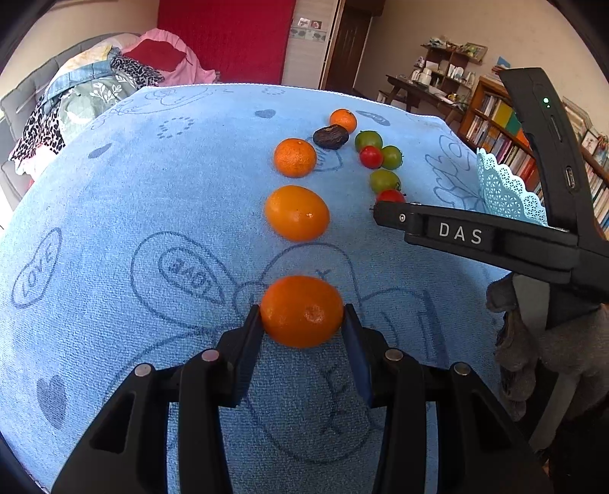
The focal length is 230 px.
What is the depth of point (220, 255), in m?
0.148
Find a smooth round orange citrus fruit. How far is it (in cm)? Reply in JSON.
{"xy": [301, 309], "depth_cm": 10.5}
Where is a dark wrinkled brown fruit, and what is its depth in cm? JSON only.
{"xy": [328, 138], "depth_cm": 24.7}
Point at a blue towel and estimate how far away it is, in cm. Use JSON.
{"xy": [172, 175], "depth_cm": 18.4}
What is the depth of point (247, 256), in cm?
15.2
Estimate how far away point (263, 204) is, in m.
0.183
